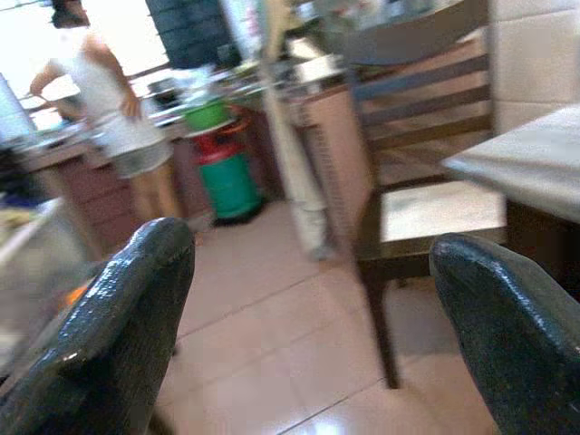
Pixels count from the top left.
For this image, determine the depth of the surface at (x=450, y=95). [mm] Approx. 968 mm
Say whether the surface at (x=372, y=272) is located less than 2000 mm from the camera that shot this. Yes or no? Yes
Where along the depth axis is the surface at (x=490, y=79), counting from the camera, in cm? Approx. 93.1 cm
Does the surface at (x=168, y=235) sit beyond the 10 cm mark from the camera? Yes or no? No
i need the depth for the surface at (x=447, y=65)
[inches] Approx. 37.9 in
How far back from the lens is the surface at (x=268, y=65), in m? Approx. 1.173 m
